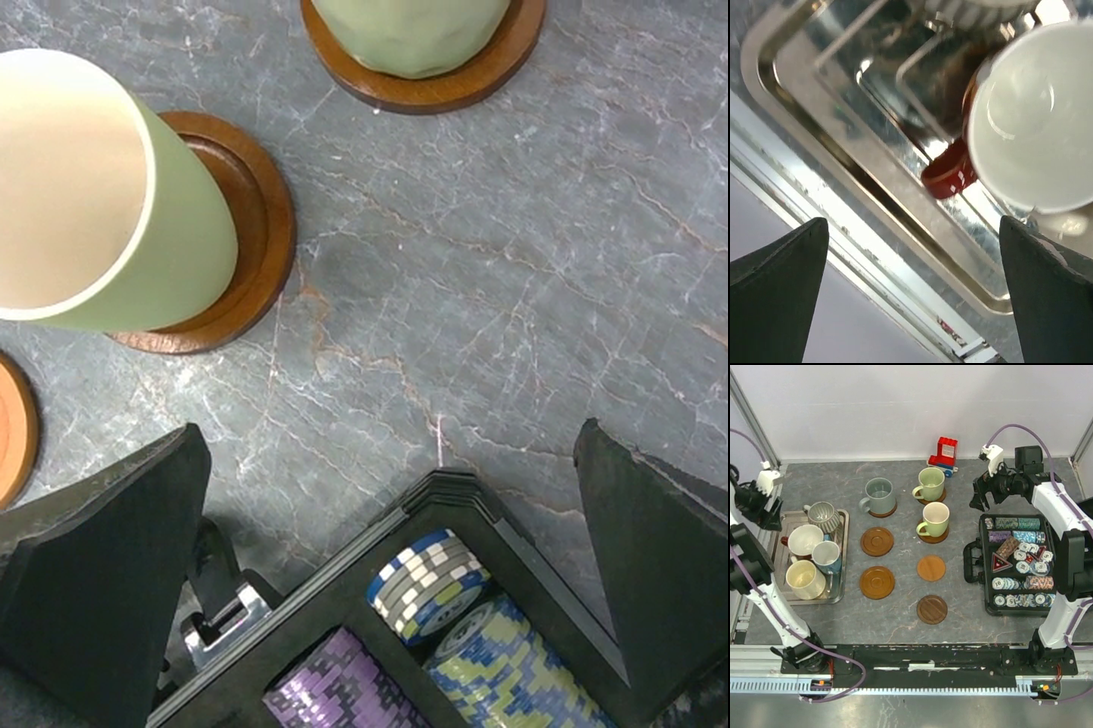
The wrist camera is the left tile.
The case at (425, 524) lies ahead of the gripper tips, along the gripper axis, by 0.02 meters.
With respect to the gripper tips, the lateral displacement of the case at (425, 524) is 0.01 meters right.
